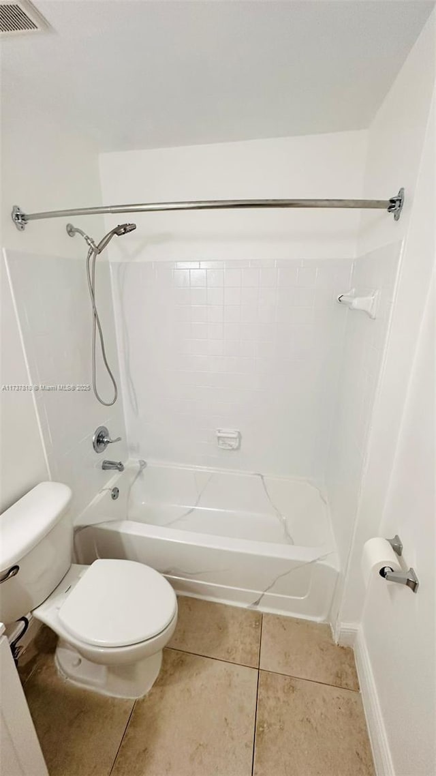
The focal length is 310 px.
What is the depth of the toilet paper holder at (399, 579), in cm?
80.9
